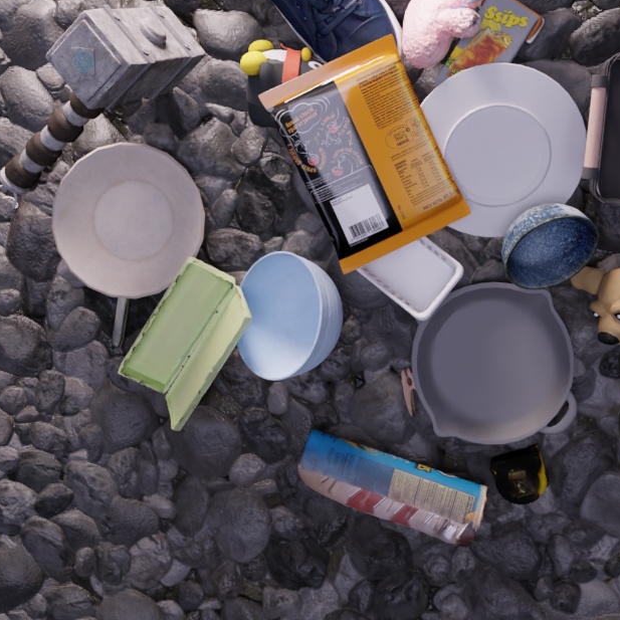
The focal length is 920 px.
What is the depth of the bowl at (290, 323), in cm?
109.7
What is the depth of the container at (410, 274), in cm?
108.2
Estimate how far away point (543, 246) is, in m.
1.03
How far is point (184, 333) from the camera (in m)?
1.09
